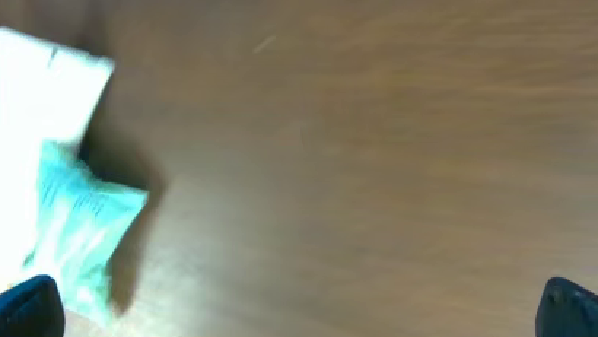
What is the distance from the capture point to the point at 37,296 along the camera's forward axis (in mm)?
89

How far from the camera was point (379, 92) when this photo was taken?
247 millimetres

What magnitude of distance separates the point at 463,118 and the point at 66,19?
29.4 cm

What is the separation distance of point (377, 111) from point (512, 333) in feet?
0.426

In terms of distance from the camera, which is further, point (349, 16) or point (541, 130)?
point (349, 16)

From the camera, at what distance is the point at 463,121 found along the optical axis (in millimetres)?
231

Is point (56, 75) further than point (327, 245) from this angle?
Yes

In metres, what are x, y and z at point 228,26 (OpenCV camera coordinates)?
(-0.043, -0.086, 0.282)

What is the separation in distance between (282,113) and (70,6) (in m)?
0.193

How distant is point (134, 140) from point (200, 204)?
0.229 feet

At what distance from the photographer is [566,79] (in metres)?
0.207

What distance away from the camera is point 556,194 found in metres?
0.219

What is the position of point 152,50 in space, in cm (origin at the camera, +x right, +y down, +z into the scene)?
(-9.9, -8.0, 31.3)

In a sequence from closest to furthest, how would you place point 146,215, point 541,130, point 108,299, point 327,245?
point 541,130, point 327,245, point 146,215, point 108,299

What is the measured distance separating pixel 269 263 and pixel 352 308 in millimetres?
58

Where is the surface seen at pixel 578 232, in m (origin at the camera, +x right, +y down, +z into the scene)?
(0.127, 0.029, 0.219)

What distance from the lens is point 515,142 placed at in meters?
0.222

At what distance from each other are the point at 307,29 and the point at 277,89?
39 millimetres

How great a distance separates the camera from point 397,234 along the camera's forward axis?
10.23 inches

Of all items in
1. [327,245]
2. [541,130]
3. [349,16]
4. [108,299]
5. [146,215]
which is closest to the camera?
[541,130]

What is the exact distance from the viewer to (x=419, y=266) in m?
0.258

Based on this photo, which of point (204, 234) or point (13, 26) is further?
point (13, 26)

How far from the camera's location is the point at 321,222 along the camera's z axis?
280 mm
